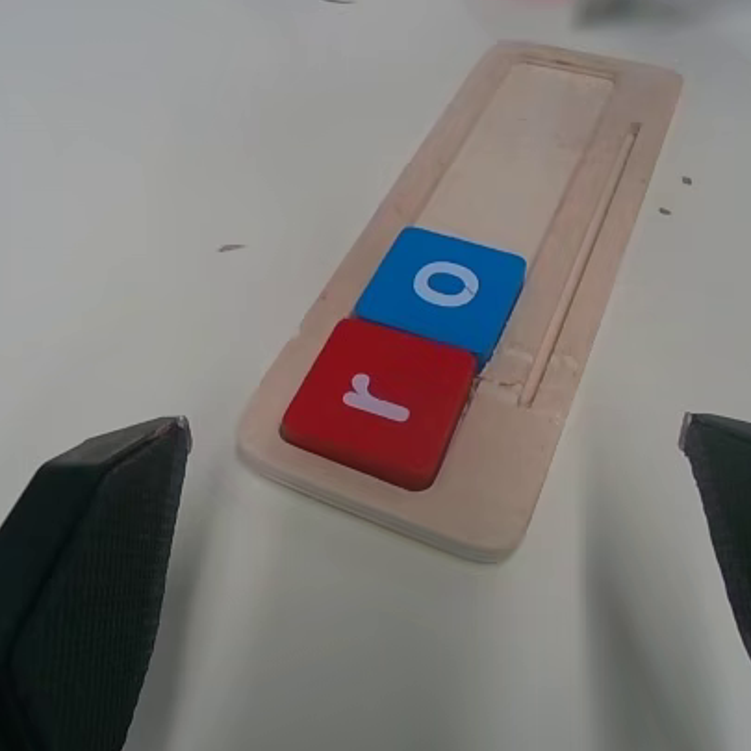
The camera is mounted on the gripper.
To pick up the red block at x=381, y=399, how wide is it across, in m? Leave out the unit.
0.030
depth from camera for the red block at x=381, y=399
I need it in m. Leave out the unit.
0.142
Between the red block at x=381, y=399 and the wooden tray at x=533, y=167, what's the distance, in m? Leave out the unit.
0.095
